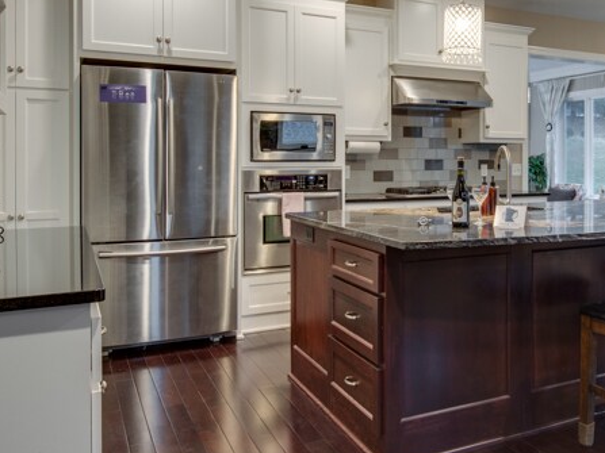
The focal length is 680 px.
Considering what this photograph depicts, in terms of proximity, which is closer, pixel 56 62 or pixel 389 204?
pixel 56 62

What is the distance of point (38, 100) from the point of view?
14.2 feet

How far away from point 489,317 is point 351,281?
0.56 m

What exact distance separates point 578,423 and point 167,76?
3.06 meters

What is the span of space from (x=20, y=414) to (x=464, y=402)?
159 cm

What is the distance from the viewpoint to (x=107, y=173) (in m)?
4.22

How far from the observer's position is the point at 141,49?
4276 millimetres

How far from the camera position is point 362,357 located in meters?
2.63

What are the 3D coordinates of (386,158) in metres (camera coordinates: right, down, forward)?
(0.73, -0.58, 5.73)

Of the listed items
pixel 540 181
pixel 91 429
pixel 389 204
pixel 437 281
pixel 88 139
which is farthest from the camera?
pixel 540 181

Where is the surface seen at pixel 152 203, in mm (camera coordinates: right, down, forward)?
(-864, -142, 4292)

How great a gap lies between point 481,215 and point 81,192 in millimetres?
2354

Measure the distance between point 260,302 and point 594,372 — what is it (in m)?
2.57

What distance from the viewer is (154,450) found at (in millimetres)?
2792

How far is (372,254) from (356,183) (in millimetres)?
3178

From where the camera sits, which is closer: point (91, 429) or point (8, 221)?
point (91, 429)

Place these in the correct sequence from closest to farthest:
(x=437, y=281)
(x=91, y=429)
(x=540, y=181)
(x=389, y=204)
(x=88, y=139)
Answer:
1. (x=91, y=429)
2. (x=437, y=281)
3. (x=88, y=139)
4. (x=389, y=204)
5. (x=540, y=181)

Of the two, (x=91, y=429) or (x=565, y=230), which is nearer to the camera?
(x=91, y=429)

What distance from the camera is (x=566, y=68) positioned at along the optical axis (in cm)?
868

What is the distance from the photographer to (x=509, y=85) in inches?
224

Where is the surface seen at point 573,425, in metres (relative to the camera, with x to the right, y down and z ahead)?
(1.14, 0.84, 2.71)

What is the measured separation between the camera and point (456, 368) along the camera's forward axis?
2.51 m

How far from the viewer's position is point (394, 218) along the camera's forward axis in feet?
10.3
